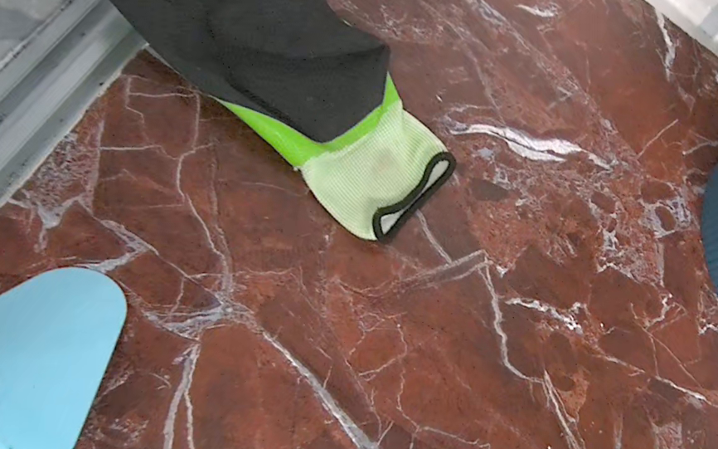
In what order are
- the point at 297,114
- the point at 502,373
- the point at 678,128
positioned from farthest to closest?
the point at 678,128
the point at 297,114
the point at 502,373

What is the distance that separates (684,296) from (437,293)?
7.41 inches

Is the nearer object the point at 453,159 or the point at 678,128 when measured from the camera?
the point at 453,159

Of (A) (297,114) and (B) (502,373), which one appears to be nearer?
(B) (502,373)

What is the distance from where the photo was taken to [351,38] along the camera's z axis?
35.7 centimetres

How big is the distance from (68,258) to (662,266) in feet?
1.170

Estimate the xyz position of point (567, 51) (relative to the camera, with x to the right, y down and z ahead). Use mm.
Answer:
(162, -125, 413)

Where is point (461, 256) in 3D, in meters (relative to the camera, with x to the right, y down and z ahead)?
(0.065, 0.019, 0.342)

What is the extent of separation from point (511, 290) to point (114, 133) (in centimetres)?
23.3

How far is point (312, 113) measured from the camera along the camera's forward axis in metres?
0.346

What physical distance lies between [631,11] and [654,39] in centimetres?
3.0

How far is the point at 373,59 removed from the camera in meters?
0.357

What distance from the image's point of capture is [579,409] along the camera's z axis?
32.0 centimetres

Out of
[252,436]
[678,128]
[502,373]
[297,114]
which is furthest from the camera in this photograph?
[678,128]

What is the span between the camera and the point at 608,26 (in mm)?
429

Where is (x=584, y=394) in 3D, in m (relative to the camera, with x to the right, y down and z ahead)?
(0.142, 0.100, 0.324)

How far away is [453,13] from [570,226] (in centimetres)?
16.5

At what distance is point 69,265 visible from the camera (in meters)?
0.308

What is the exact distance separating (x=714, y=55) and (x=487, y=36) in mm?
223

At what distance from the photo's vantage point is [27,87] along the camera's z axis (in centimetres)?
37.1

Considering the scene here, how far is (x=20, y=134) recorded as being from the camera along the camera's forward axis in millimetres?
348

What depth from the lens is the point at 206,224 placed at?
0.325 m

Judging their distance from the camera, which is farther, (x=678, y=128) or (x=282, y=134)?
(x=678, y=128)
